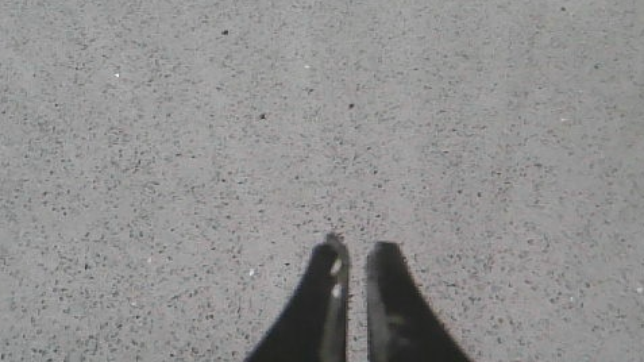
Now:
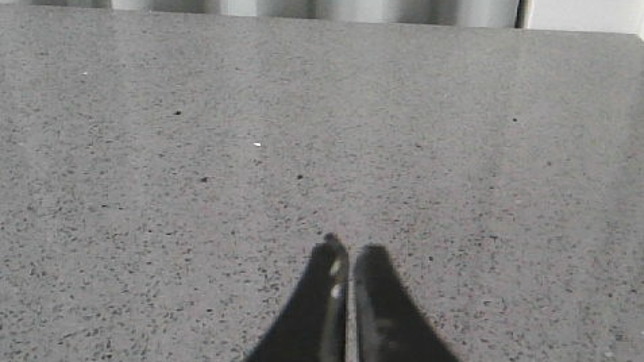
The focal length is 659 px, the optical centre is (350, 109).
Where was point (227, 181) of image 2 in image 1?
[284, 116]
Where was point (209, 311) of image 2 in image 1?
[287, 265]
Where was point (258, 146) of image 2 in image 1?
[308, 69]
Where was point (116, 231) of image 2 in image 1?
[194, 183]
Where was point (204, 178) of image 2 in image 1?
[262, 115]
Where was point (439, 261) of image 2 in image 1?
[487, 197]
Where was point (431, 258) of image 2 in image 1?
[479, 194]
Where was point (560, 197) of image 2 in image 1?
[605, 110]
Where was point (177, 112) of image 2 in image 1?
[225, 31]
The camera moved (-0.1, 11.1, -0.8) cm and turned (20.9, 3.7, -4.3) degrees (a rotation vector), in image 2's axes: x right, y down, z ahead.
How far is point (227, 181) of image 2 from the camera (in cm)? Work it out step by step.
In image 1: (284, 116)
Lens distortion: small
Corrected for the turn = (284, 116) rotated by (-20.9, -3.7, 4.3) degrees = (224, 362)
Shift in y = 362 − 181 = 181 px
Pixels from centre = 362 − 109 = 253 px
Depth = (focal length × move down − pixels from centre × move ahead) ÷ shift = (659 × 11.1 − 253 × (-0.8)) ÷ 181 = (7314.9 − (-202.4)) ÷ 181 = 7517.3 ÷ 181 = 41.5 cm
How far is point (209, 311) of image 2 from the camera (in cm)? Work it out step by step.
In image 1: (287, 265)
Lens distortion: small
Corrected for the turn = (287, 265) rotated by (-20.9, -3.7, 4.3) degrees = (204, 552)
Shift in y = 552 − 311 = 241 px
Pixels from centre = 552 − 109 = 443 px
Depth = (focal length × move down − pixels from centre × move ahead) ÷ shift = (659 × 11.1 − 443 × (-0.8)) ÷ 241 = (7314.9 − (-354.4)) ÷ 241 = 7669.3 ÷ 241 = 31.8 cm
